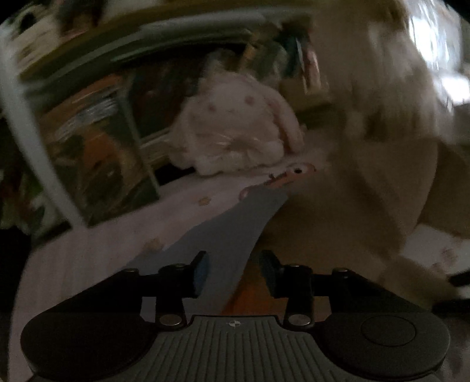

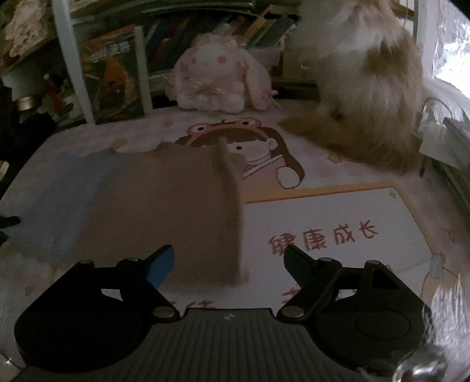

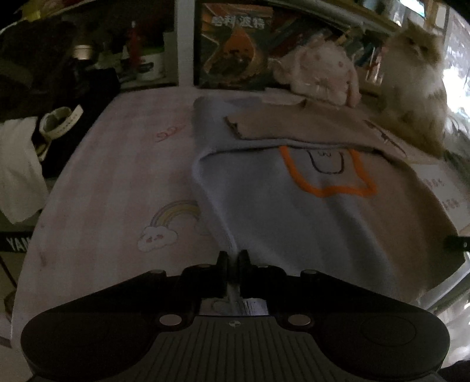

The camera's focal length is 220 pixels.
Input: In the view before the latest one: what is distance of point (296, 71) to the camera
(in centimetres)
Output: 46.8
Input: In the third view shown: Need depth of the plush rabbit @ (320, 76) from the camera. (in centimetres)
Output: 45.7
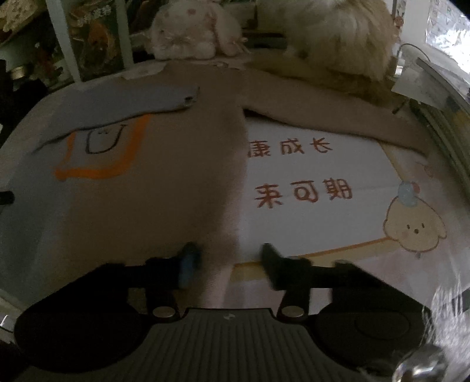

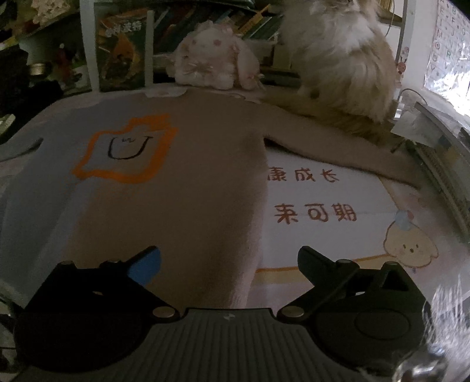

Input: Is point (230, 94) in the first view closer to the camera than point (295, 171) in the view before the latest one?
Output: no
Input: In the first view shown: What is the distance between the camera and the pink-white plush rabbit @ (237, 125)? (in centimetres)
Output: 32.6
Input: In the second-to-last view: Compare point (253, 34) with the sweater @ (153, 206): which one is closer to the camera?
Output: sweater @ (153, 206)
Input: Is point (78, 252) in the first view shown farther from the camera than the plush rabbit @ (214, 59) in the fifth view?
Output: no
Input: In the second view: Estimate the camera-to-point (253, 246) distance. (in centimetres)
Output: 22.3
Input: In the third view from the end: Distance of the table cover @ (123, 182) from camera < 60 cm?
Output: yes
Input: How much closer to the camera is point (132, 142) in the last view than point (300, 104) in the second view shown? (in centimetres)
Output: 17.3
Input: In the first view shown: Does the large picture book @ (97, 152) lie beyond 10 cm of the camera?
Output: yes
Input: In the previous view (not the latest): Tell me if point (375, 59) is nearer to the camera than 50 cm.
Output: yes
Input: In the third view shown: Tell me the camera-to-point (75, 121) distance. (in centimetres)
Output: 29.3
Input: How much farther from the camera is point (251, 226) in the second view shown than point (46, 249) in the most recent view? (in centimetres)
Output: 8.4
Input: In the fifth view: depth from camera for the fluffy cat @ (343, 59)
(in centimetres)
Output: 28.6
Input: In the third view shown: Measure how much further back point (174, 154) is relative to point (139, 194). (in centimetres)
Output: 5.5
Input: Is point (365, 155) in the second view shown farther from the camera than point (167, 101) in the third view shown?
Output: no
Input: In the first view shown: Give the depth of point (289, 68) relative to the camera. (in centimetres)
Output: 45.5
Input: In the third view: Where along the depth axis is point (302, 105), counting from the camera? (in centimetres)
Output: 42.6
